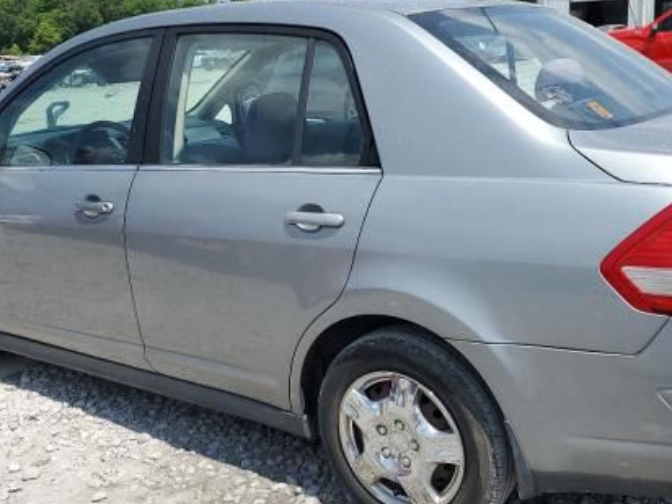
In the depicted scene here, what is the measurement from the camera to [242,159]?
305 centimetres

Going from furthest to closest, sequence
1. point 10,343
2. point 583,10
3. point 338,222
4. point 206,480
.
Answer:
1. point 583,10
2. point 10,343
3. point 206,480
4. point 338,222

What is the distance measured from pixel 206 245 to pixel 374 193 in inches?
28.7

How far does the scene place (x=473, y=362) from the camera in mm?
2425

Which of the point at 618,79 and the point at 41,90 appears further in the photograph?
the point at 41,90

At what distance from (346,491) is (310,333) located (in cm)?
68

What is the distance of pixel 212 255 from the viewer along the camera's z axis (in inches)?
119

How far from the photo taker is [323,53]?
2892mm

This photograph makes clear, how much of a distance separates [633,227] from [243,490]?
185cm

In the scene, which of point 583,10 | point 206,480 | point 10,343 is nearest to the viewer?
point 206,480

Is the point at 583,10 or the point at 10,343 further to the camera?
the point at 583,10

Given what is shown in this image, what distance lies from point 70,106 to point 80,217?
1.97 feet

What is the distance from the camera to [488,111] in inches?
96.7

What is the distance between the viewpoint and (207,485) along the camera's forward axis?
329 cm

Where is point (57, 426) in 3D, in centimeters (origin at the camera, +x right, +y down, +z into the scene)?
(-129, 81, 392)

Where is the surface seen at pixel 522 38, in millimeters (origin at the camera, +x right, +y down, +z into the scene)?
(653, -744, 2967)

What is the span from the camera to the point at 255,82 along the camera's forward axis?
10.2 feet

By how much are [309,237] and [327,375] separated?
474 millimetres

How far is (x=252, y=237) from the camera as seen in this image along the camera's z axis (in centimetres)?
288

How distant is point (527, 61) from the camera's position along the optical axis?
2.79 meters

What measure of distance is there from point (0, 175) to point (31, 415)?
1.14 metres

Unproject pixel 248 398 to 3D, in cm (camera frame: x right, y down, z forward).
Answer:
(-33, 55, 316)

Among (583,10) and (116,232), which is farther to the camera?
(583,10)
